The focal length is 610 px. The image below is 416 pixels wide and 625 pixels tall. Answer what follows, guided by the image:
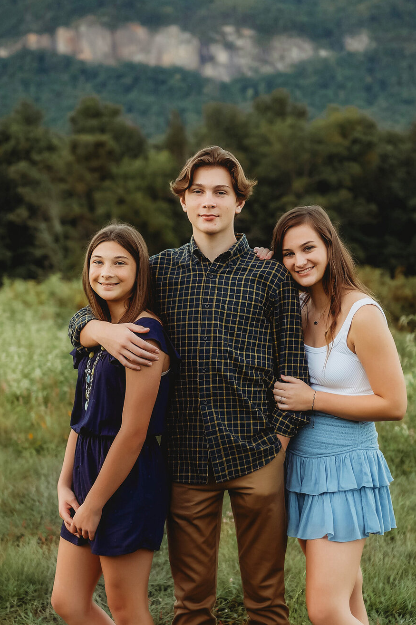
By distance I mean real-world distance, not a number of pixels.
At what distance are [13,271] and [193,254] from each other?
85.9 feet

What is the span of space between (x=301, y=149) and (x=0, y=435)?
24.9 metres

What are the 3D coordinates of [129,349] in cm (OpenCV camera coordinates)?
(-26, 12, 200)

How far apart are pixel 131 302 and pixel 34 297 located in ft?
37.8

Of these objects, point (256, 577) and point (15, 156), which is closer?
point (256, 577)

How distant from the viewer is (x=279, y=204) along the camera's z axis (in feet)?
86.8

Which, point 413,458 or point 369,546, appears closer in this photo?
point 369,546

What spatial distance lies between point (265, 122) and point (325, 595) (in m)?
29.4

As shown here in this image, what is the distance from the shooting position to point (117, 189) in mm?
26627

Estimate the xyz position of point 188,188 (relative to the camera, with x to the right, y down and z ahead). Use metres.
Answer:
(-0.08, -0.47, 2.37)

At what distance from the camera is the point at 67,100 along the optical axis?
51.4 meters

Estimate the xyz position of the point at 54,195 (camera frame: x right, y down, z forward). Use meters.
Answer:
(-6.72, -5.12, 27.13)

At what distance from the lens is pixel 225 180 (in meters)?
2.32

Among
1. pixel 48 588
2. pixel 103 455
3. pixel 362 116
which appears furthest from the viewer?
pixel 362 116

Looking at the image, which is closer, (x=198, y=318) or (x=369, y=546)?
(x=198, y=318)

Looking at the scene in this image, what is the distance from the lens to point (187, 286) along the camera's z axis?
91.5 inches

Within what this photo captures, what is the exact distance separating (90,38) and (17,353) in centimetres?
7923

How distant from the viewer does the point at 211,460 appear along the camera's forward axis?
215 centimetres

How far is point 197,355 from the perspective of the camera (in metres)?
2.22

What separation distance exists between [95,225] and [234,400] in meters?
25.3

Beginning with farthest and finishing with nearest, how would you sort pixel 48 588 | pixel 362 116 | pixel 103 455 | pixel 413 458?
pixel 362 116 → pixel 413 458 → pixel 48 588 → pixel 103 455

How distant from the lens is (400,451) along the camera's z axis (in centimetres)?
472

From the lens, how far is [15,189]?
28449 millimetres
